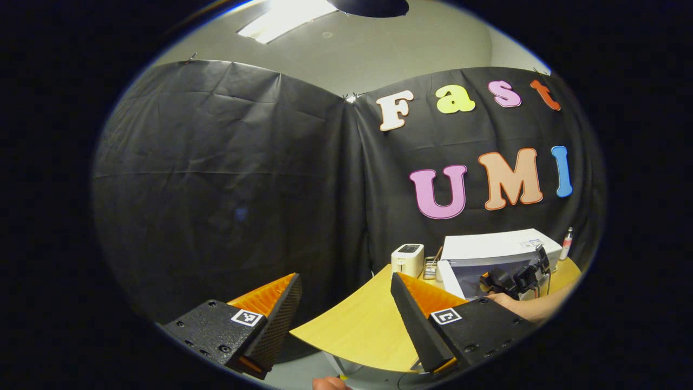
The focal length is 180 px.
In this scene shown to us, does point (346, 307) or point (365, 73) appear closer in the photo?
point (346, 307)

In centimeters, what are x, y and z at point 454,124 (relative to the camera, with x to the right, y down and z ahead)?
(55.5, -42.4, 68.4)

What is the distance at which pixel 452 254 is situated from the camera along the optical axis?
46.3 centimetres

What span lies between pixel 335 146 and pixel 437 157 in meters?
0.526

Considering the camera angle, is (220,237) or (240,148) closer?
(220,237)

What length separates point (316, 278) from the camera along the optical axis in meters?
0.635

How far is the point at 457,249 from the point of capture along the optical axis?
466 mm

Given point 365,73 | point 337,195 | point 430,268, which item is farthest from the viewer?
point 365,73

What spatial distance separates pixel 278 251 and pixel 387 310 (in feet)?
1.406

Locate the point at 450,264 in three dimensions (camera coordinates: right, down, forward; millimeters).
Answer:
(251, 183, 334)

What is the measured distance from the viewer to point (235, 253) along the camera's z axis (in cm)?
42.3

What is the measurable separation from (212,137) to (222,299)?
1.919 ft

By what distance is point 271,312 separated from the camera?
74 mm

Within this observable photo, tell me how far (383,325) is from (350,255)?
0.500 meters

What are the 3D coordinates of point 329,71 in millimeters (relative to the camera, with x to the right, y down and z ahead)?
(-132, -1140, 1026)

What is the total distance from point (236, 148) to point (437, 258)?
0.891 meters

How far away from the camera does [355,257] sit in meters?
0.865

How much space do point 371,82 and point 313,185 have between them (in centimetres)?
109.9

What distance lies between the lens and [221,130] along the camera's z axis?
0.433m

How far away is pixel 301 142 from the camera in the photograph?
2.316ft

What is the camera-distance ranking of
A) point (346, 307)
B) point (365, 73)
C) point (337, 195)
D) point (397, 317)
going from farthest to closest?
point (365, 73), point (337, 195), point (346, 307), point (397, 317)

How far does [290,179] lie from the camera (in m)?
0.633

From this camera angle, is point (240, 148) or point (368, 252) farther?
point (368, 252)
